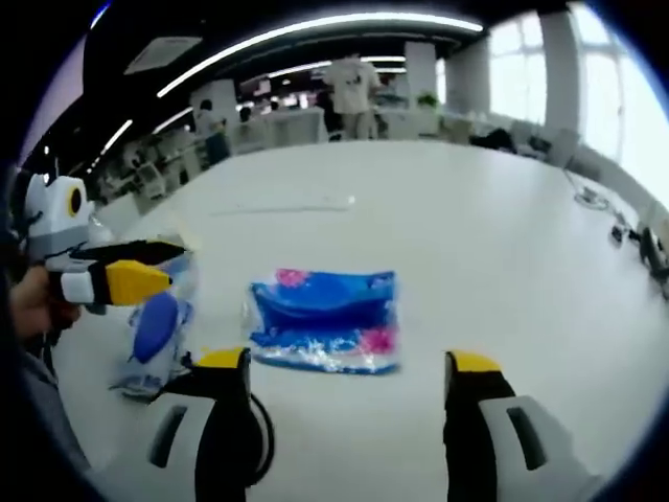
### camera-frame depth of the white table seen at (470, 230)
approx. 293 mm

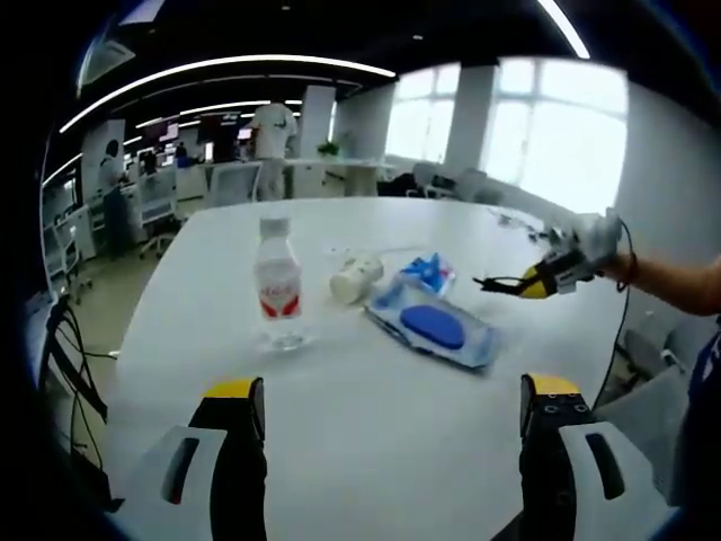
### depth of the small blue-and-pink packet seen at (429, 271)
approx. 500 mm

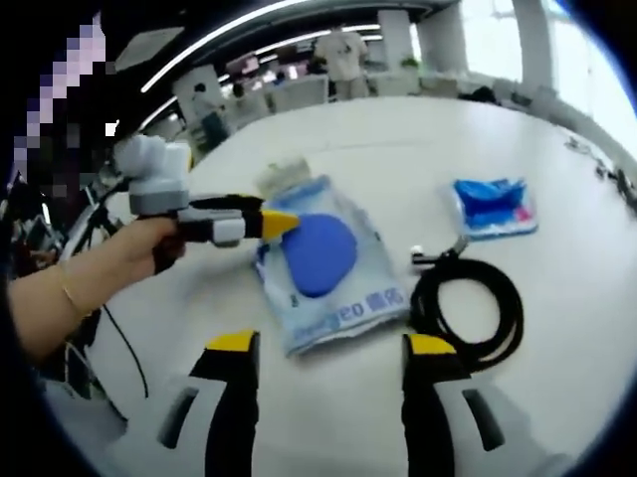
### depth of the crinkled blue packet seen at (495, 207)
approx. 196 mm

